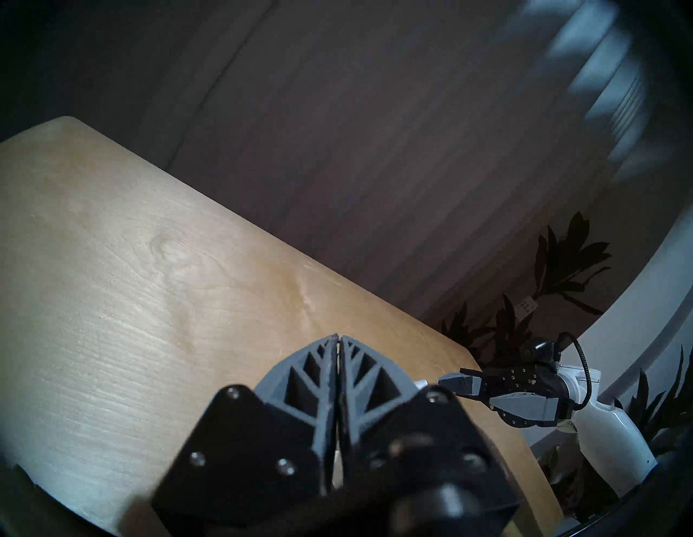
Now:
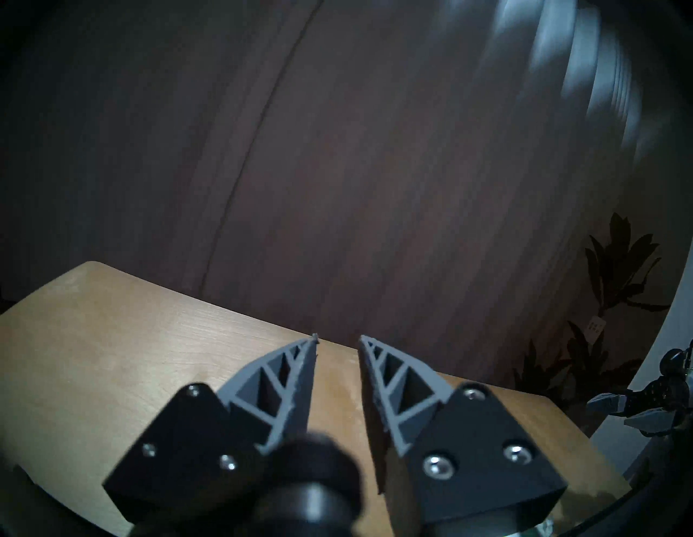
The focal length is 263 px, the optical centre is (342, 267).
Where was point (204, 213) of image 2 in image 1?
[182, 97]
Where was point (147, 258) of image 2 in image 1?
[114, 135]
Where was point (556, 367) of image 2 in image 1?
[481, 331]
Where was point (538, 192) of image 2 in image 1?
[514, 169]
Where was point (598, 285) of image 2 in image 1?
[540, 270]
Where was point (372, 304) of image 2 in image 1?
[332, 233]
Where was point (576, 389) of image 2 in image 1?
[494, 355]
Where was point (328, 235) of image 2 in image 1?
[305, 152]
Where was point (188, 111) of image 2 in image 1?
out of view
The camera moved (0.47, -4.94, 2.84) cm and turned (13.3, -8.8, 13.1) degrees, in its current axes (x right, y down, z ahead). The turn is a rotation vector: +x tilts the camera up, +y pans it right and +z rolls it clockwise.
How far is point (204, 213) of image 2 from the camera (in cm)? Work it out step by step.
Match in image 1: (182, 97)
Lens distortion: too large to triangulate
Estimated depth ~ 88.9 cm
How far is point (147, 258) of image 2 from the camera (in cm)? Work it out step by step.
Match in image 1: (114, 135)
Lens distortion: too large to triangulate
Estimated depth ~ 88.8 cm
